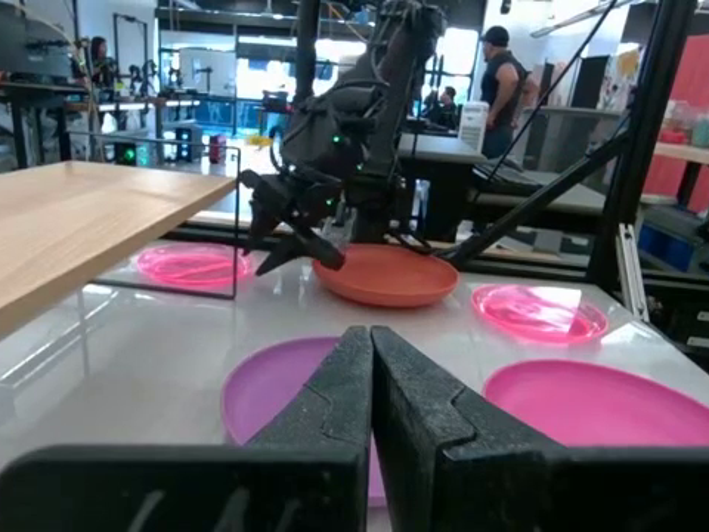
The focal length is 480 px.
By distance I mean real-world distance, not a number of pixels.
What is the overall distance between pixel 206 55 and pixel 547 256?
167.04 inches

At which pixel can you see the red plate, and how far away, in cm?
(387,277), 68.3 cm

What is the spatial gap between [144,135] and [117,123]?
0.245 m

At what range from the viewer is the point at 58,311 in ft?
1.672

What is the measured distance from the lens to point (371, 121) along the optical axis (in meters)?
0.579

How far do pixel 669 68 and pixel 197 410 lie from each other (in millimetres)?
724

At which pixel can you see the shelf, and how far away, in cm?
[11, 235], 27.5 cm

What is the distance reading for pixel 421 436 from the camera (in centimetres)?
6.6

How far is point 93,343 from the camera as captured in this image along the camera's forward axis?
0.455 m

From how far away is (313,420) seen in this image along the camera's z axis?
0.211ft

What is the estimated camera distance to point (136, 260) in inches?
26.64

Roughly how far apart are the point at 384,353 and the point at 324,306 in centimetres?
50.3

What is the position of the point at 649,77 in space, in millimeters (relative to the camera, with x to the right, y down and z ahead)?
(398, -255, 670)

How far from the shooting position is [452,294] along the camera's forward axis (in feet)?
2.190

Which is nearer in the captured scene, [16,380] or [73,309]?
[16,380]

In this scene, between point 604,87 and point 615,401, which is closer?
point 615,401

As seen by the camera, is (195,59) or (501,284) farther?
(195,59)

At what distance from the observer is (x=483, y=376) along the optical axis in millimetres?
473

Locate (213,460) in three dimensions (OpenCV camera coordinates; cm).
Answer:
(-1.0, 1.4, 3.5)
